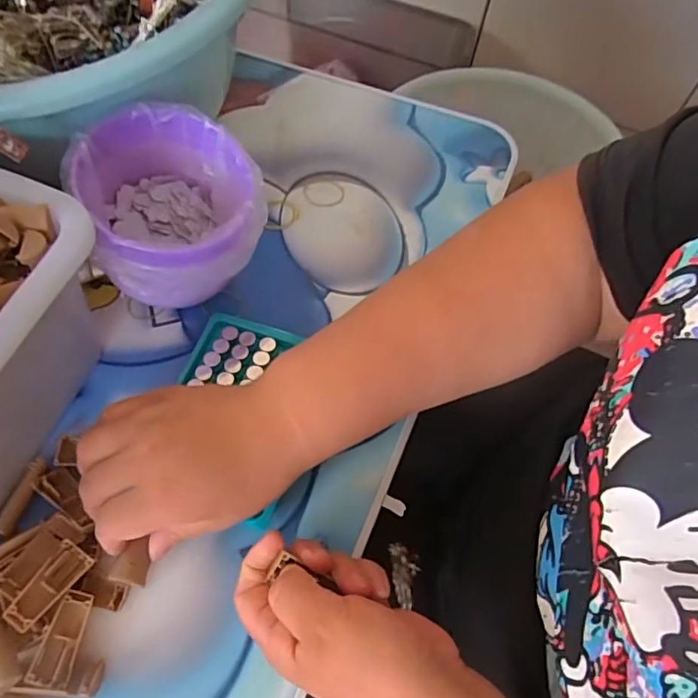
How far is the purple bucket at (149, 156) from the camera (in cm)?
36.6
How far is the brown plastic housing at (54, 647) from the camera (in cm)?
30.7
